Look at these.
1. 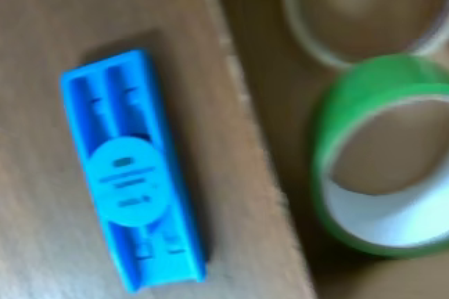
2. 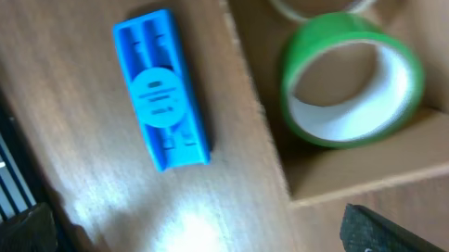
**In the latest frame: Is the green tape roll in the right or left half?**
right

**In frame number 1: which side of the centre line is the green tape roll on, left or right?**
right

